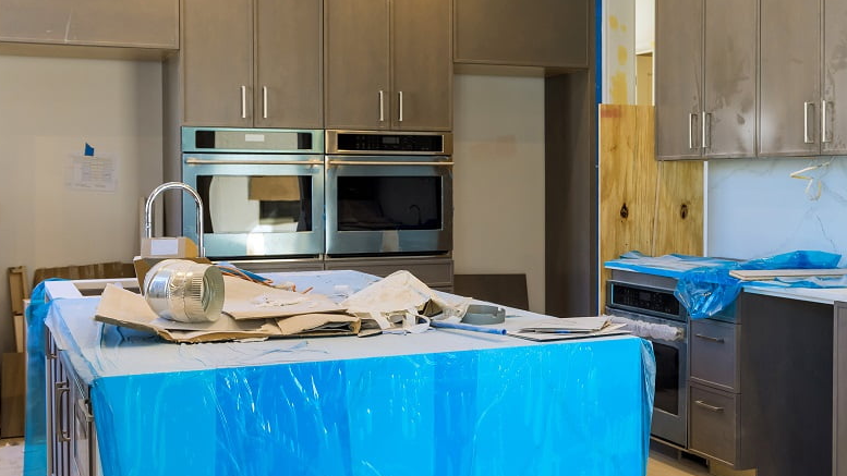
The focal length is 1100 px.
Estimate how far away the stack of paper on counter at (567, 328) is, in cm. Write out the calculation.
Edges: (506, 333), (622, 323)
Real size ≈ 27.2 cm
Size in pixels = √((622 - 506)² + (333 - 323)²) = 116 px
Distance = focal length · real size / size in pixels = 1100 · 27.2 / 116 = 257.9 cm
